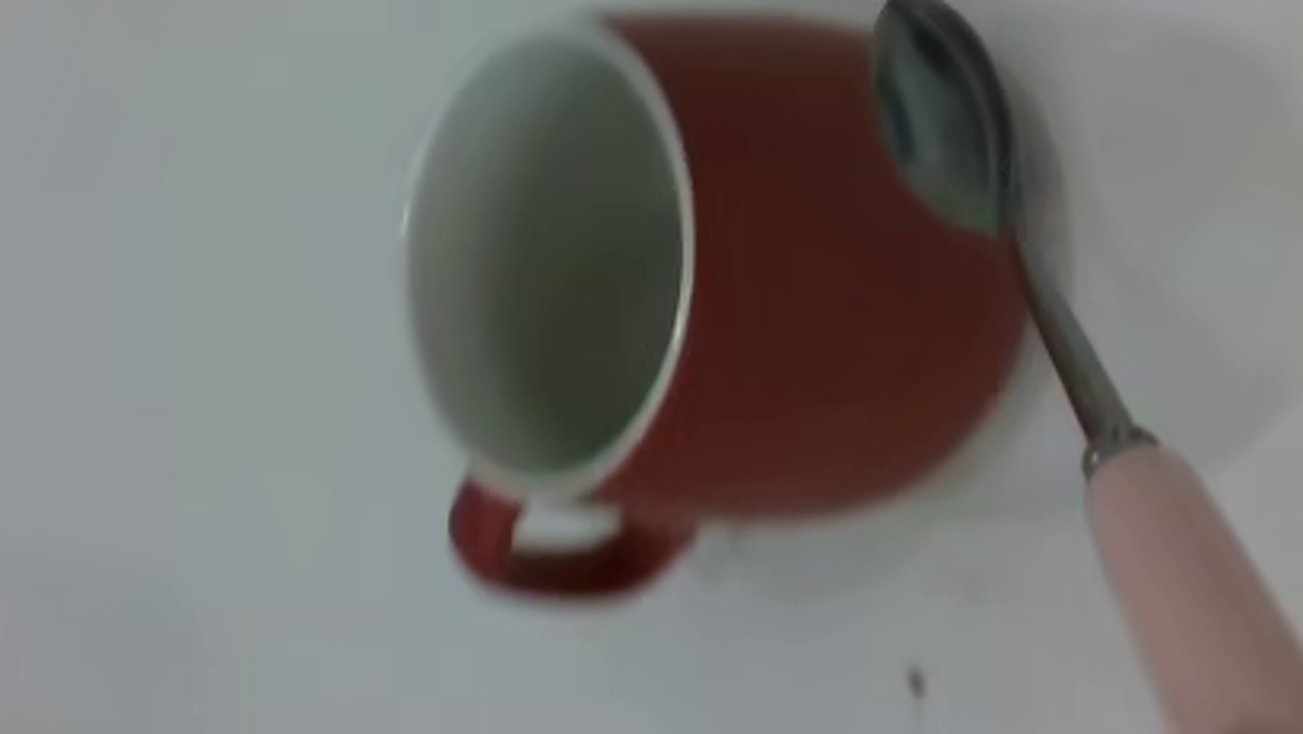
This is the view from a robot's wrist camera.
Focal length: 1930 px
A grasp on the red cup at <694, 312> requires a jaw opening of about 9.9 cm.
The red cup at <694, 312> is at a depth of 29.4 cm.
